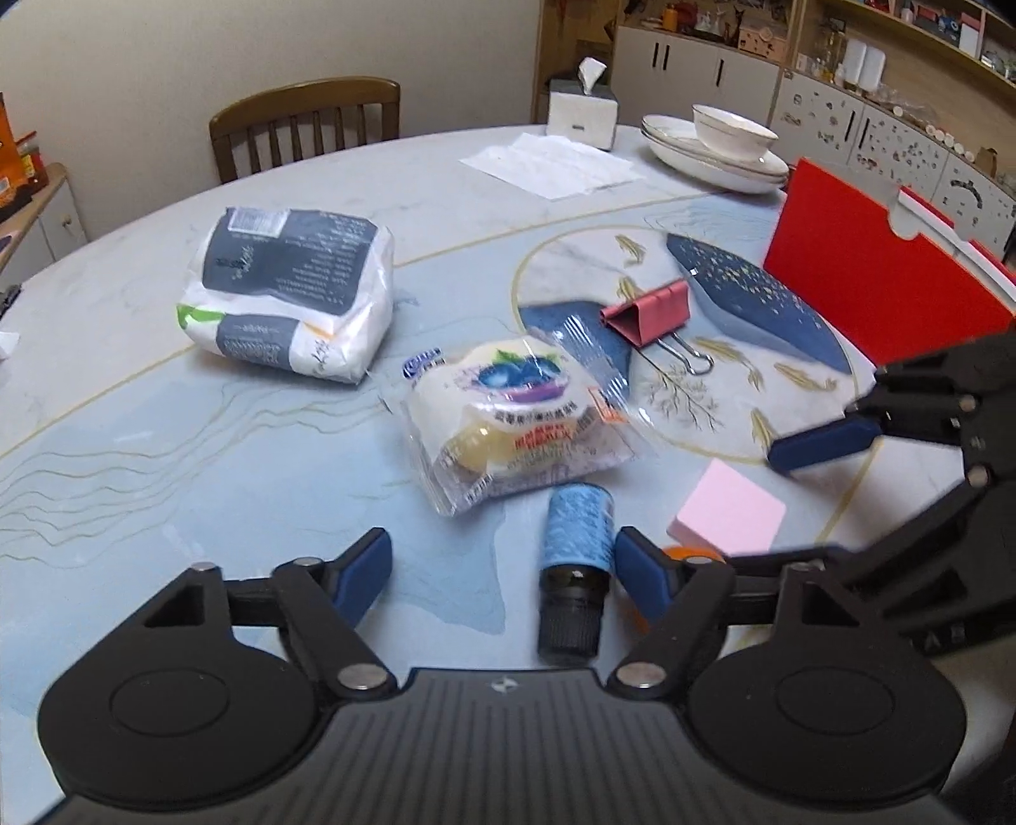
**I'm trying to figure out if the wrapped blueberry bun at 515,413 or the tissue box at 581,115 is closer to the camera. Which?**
the wrapped blueberry bun

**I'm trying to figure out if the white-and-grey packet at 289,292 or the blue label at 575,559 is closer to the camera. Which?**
the blue label

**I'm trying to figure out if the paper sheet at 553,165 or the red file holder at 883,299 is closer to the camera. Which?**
the red file holder

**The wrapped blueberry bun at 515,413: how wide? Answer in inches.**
about 3 in

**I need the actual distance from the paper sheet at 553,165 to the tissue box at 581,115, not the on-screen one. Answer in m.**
about 0.12 m

